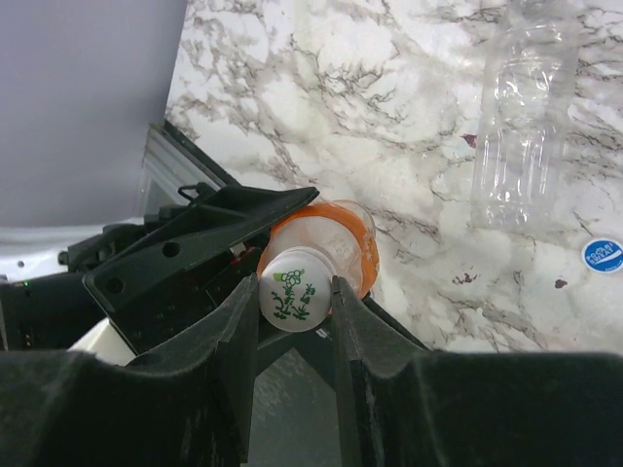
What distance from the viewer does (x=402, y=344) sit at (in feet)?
0.265

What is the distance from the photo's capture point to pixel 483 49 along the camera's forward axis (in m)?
0.343

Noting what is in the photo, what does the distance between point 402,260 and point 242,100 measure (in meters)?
0.331

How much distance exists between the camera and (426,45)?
0.375m

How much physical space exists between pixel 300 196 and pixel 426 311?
10.87 inches

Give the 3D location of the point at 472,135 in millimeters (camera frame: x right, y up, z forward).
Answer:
(150, 95, 360)

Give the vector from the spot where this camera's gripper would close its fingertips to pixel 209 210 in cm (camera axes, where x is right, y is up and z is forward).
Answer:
(-5.6, 3.5, 7.5)

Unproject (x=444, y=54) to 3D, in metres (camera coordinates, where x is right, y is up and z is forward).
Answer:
(0.125, 0.175, 0.365)

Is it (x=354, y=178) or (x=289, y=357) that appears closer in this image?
(x=354, y=178)

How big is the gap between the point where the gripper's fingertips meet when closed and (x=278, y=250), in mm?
37

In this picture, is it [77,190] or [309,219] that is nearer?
[309,219]

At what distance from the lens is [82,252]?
1.056 ft

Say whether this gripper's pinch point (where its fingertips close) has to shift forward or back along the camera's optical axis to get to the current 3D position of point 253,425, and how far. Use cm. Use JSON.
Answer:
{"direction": "back", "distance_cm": 4.5}

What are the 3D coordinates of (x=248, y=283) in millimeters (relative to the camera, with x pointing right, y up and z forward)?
(-23, -16, 133)

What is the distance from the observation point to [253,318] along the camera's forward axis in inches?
4.09

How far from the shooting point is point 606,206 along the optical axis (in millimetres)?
301

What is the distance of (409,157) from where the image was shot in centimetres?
40.4

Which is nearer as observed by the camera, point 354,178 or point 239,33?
point 354,178

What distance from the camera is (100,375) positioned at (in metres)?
0.038

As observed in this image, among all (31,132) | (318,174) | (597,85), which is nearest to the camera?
(597,85)

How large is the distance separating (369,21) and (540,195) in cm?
25.4

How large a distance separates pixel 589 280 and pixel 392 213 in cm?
19.1

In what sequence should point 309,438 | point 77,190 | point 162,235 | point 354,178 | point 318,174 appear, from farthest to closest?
1. point 77,190
2. point 309,438
3. point 318,174
4. point 354,178
5. point 162,235

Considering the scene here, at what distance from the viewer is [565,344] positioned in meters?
0.333

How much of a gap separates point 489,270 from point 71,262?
1.230ft

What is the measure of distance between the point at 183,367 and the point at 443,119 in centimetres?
37.0

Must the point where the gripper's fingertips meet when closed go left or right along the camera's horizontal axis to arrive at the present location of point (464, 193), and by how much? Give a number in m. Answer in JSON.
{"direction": "right", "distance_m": 0.153}
